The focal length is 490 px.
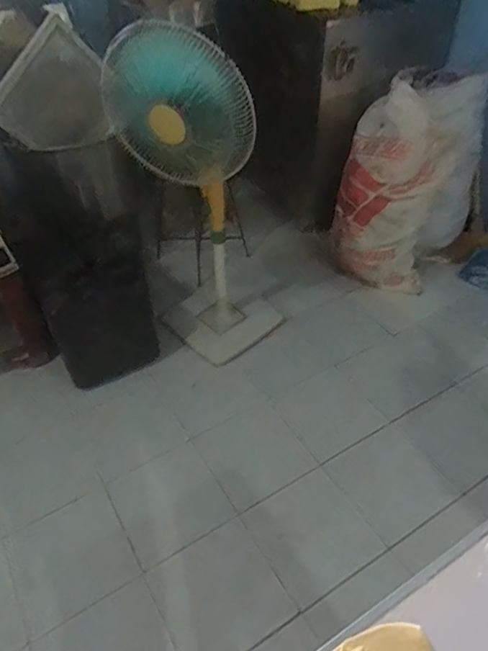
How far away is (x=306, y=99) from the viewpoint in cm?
214.2

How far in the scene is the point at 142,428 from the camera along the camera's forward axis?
5.503 feet

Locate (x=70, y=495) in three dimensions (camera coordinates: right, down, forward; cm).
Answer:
(-53.4, 52.3, 150.7)

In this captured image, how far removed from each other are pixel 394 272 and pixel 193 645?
1.54m

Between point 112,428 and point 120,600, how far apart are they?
576 mm

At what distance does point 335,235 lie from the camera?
212.0cm

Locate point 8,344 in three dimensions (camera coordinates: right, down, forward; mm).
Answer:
(-888, 72, 1841)

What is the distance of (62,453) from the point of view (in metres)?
1.64

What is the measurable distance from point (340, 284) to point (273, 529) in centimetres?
109.2

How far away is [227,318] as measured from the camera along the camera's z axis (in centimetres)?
199.5

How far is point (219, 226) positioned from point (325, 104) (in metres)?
0.77

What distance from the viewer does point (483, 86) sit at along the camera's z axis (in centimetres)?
196.4

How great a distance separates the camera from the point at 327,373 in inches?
72.31

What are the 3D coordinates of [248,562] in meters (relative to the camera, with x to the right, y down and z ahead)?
(0.013, 0.659, 1.358)

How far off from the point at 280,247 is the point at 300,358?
0.60 m

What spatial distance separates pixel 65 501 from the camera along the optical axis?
1.49m

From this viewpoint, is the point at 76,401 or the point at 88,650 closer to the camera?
the point at 88,650

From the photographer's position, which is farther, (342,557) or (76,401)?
(76,401)

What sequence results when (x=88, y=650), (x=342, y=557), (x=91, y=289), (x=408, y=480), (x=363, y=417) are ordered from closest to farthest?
(x=88, y=650)
(x=342, y=557)
(x=408, y=480)
(x=363, y=417)
(x=91, y=289)

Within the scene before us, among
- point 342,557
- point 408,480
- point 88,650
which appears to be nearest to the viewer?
point 88,650

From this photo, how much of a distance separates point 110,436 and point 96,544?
0.37 meters

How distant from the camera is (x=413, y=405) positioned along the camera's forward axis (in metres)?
1.73
